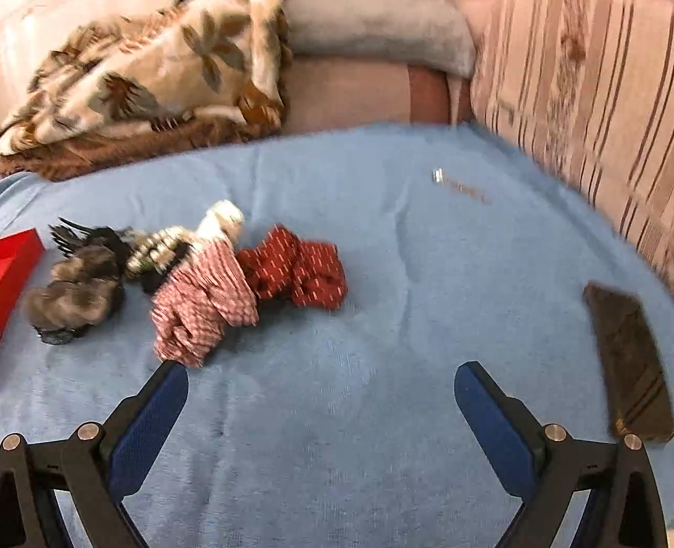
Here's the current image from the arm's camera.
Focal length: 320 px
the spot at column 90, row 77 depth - 0.399 m.
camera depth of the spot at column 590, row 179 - 0.326 m.
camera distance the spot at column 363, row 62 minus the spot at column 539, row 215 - 0.172 m.
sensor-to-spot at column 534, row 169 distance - 0.434 m.
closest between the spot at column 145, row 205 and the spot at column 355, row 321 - The spot at column 355, row 321.
